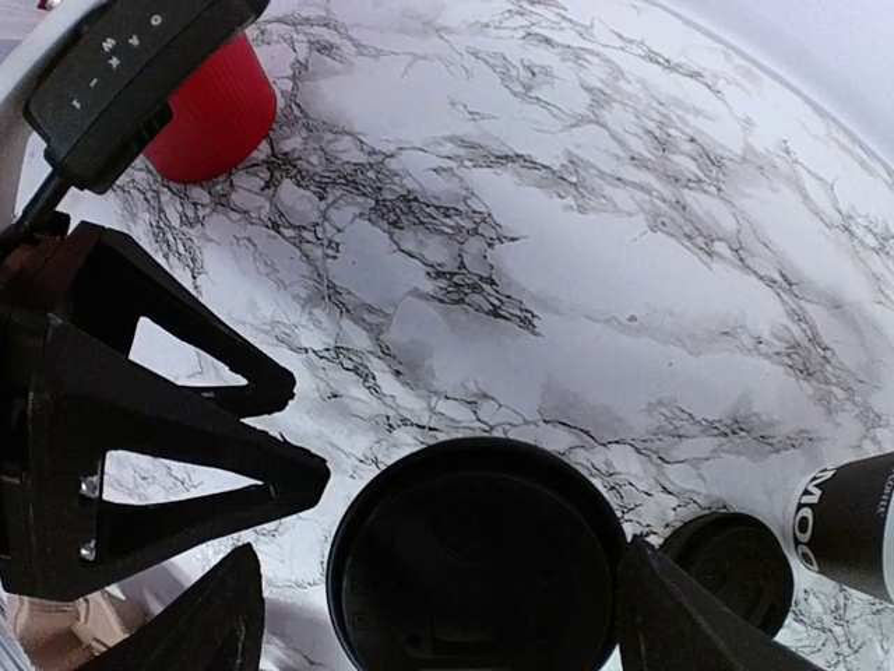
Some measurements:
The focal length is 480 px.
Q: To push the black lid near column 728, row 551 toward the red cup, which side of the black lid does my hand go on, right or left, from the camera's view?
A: Right.
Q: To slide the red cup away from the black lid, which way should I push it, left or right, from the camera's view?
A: Left.
